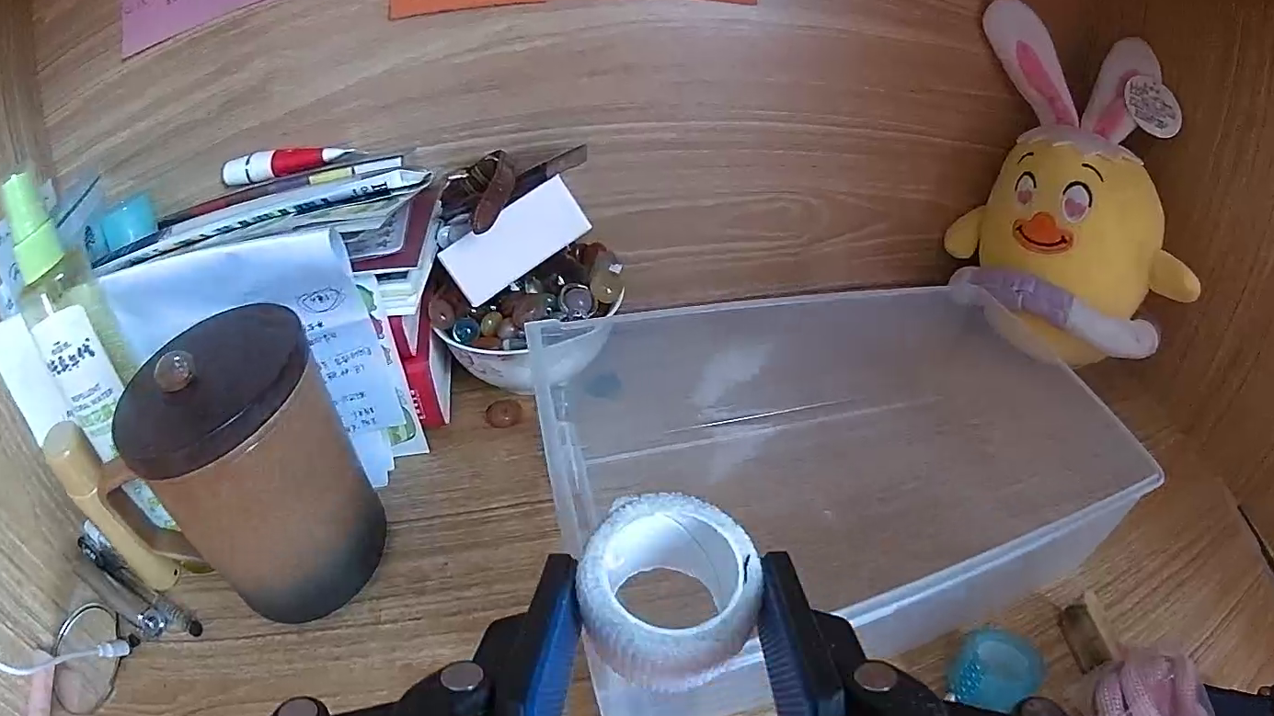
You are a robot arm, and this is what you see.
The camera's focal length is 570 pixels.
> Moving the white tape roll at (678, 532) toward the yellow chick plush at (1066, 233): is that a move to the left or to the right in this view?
right
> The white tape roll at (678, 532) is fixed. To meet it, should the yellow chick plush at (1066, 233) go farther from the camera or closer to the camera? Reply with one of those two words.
closer
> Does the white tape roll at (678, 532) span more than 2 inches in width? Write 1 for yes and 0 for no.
0
